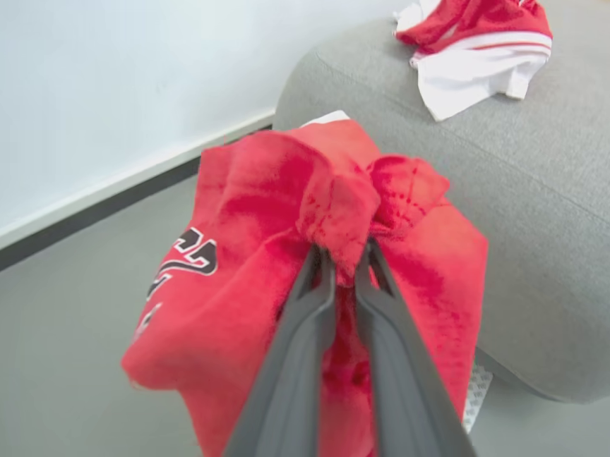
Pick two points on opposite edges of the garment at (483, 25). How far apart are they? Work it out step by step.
Actual span: about 14.2 cm
Edges: (415, 44), (543, 10)
Span in the image = sqrt((543 - 415)^2 + (44 - 10)^2) = 132 px
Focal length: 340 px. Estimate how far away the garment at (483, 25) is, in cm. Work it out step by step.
Depth = focal length * actual span / span in the image = 340 * 14.2 / 132 = 36.6 cm
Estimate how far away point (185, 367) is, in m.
0.09
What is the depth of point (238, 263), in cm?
10.8
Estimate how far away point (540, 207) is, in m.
0.33
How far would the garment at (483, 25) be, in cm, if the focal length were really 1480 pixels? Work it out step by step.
Depth = focal length * actual span / span in the image = 1480 * 14.2 / 132 = 159.2 cm
